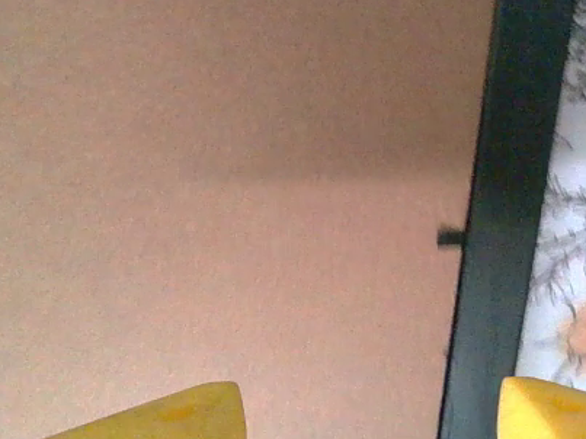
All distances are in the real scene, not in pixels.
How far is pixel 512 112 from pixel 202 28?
7.3 cm

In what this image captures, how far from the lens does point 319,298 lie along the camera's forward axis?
14.6 cm

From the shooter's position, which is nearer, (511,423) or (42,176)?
(511,423)

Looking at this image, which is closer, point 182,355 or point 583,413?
point 583,413

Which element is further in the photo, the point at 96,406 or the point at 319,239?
the point at 96,406

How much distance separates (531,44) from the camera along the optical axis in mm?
113

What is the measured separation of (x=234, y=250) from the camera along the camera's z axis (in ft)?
0.482

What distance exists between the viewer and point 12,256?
161 millimetres

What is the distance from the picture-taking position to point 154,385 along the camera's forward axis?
163mm

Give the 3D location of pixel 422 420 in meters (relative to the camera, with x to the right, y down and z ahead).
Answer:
(0.035, 0.054, 0.150)

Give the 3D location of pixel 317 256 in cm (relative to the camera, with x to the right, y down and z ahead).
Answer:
(0.6, 0.9, 14.3)

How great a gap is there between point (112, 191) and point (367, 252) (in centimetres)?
6.6

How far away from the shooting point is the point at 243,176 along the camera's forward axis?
0.462 ft

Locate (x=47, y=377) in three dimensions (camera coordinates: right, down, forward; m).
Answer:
(-0.068, 0.044, 0.169)

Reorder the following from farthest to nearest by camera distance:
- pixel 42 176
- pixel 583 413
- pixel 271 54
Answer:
1. pixel 42 176
2. pixel 271 54
3. pixel 583 413

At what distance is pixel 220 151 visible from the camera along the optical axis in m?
0.140

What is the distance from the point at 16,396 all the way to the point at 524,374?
0.465 feet

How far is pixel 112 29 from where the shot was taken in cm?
13.6

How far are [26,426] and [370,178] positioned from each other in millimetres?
124

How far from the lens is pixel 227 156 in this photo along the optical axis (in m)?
0.140

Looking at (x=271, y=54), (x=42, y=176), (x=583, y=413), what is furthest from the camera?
(x=42, y=176)
